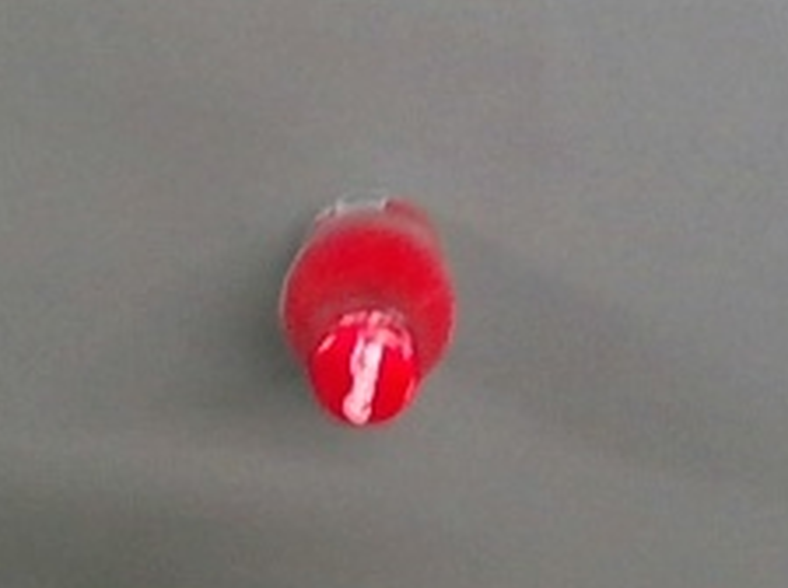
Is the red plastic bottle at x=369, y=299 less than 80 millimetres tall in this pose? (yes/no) no
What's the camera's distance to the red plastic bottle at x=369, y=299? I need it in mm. 352 millimetres
